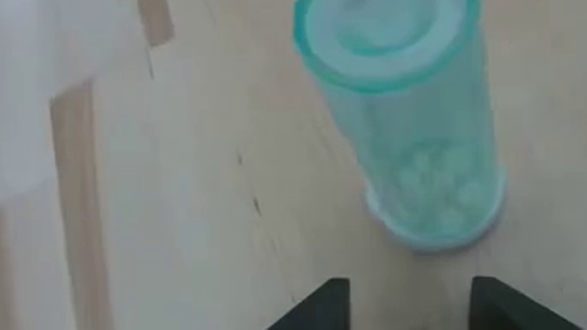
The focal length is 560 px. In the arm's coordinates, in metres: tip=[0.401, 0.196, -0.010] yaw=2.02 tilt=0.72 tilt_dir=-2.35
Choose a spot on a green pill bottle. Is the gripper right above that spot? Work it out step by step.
Green pill bottle: at (400, 88)
Going straight down, the gripper lands at: (419, 301)
Gap right in the image ≈ 0.009 m (as if seen from straight overhead; perspective puts the point's pixel left of the landing spot)
Gap up in the image ≈ 0.014 m
Image right, in the arm's axes = (cos(yaw), sin(yaw)) = (cos(2.02), sin(2.02)) = (-0.434, 0.901)
Image up, in the arm's axes = (-sin(yaw), cos(yaw)) = (-0.901, -0.434)
Move = gap right × image right + gap up × image up = 0.009 × (-0.434, 0.901) + 0.014 × (-0.901, -0.434) = (-0.017, 0.002) m
Target = tip + move = (0.401, 0.196) + (-0.017, 0.002) = (0.384, 0.198) m
Length of the move = √((-0.017)² + 0.002²) = 0.017 m
Lined up (within 0.02 m)? 0.017 < 0.02, so yes
